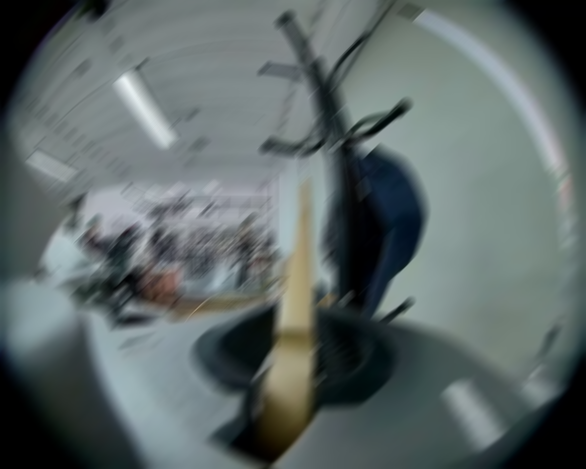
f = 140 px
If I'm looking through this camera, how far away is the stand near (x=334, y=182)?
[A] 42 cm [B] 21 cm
B

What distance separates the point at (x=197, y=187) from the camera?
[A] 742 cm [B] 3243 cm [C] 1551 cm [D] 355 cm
D

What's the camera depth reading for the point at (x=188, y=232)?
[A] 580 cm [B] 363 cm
B

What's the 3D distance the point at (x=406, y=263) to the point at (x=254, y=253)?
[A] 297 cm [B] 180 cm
A

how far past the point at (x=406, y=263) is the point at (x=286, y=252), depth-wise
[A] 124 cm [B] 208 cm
B

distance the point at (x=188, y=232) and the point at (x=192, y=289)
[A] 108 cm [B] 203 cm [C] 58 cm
B

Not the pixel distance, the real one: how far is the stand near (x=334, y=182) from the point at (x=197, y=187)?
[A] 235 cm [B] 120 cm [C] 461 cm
C

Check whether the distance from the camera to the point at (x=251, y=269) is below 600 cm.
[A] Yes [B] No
A

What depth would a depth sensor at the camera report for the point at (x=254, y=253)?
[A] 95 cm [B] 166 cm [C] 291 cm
C

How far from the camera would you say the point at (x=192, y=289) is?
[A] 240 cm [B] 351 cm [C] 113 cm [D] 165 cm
A

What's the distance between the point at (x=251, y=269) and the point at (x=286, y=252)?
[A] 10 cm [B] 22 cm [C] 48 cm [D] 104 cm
D

